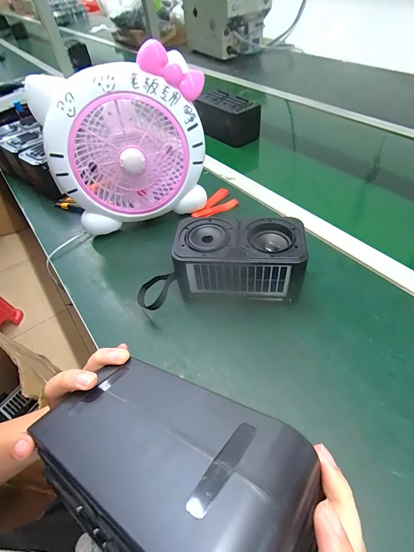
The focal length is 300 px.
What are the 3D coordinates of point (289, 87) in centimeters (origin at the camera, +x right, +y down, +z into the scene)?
(35.6, -81.3, 129.0)

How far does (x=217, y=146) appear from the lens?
0.794 metres

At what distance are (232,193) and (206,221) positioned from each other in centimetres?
23.7

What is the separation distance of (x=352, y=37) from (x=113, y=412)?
6.051ft

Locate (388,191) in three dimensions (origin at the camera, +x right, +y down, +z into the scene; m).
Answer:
(0.695, -0.322, 1.147)

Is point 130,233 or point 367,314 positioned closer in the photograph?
point 367,314

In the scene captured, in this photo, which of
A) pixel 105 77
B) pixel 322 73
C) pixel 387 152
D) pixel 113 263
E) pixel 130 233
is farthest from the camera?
pixel 322 73

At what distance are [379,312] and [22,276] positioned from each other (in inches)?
64.79

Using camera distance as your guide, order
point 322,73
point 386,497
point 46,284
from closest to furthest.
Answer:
point 386,497
point 322,73
point 46,284

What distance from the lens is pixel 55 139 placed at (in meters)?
0.488

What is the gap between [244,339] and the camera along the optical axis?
40.6 cm

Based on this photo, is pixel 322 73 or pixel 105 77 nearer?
pixel 105 77

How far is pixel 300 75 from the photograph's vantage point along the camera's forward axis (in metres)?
1.261

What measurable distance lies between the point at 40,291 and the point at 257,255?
1441 mm

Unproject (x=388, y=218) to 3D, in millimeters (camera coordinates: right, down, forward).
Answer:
(729, -232, 1201)

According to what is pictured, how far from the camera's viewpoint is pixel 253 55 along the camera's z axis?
136.0 cm

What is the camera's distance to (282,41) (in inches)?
49.37

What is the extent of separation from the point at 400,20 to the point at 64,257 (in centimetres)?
184.0

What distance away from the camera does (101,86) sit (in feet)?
1.410

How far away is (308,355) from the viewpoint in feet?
1.257

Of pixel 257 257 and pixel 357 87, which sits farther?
pixel 357 87

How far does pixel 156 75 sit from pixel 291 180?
0.877 metres

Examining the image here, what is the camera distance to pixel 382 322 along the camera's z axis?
405mm
